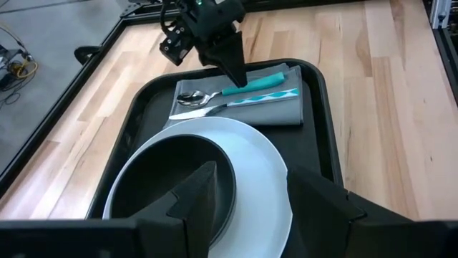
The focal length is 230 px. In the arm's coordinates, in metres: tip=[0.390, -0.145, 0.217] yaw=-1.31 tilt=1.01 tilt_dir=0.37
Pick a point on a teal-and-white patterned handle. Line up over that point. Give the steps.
Teal-and-white patterned handle: at (268, 97)
Going straight down, the gripper lands at: (269, 249)
Offset right in the picture ≈ 0.020 m
Offset up in the picture ≈ 0.226 m
Picture right, in the arm's axes = (cos(yaw), sin(yaw)) = (cos(-1.31), sin(-1.31)) = (0.258, -0.966)
Picture up, in the arm's axes = (-sin(yaw), cos(yaw)) = (0.966, 0.258)
Move = offset right × picture right + offset up × picture up = 0.020 × (0.258, -0.966) + 0.226 × (0.966, 0.258) = (0.223, 0.039) m
Target = tip + move = (0.390, -0.145) + (0.223, 0.039) = (0.613, -0.106) m
Distance to move = √(0.223² + 0.039²) = 0.226 m
Lined up to begin with (within 0.02 m)? 0.226 ≥ 0.02, so no
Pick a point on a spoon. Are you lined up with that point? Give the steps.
Spoon: at (236, 91)
Going straight down, the gripper lands at: (269, 249)
Offset right in the picture ≈ -0.035 m
Offset up in the picture ≈ 0.254 m
Picture right, in the arm's axes = (cos(yaw), sin(yaw)) = (cos(-1.31), sin(-1.31)) = (0.258, -0.966)
Picture up, in the arm's axes = (-sin(yaw), cos(yaw)) = (0.966, 0.258)
Move = offset right × picture right + offset up × picture up = -0.035 × (0.258, -0.966) + 0.254 × (0.966, 0.258) = (0.236, 0.099) m
Target = tip + move = (0.390, -0.145) + (0.236, 0.099) = (0.626, -0.046) m
Distance to move = √(0.236² + 0.099²) = 0.256 m
Lined up (within 0.02 m)? 0.256 ≥ 0.02, so no
